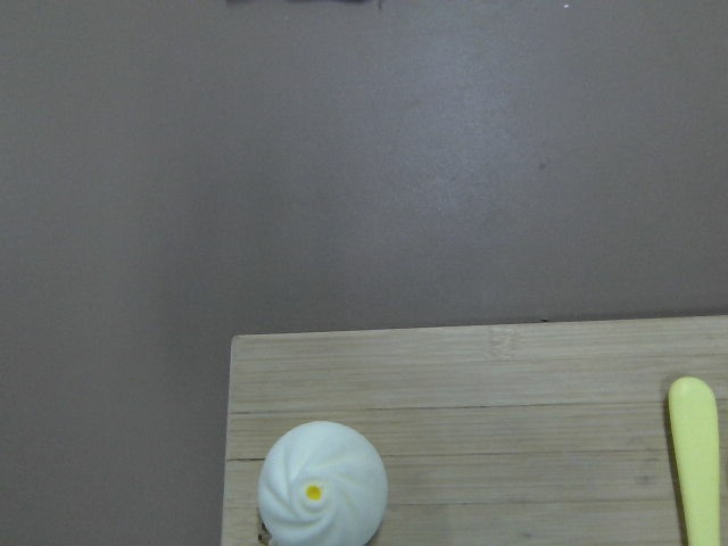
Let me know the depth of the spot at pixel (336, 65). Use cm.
35 centimeters
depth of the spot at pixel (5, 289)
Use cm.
32 centimeters
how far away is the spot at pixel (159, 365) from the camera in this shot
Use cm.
30 centimeters
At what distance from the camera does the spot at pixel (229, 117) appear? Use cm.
35 centimeters
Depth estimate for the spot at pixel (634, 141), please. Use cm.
32 centimeters
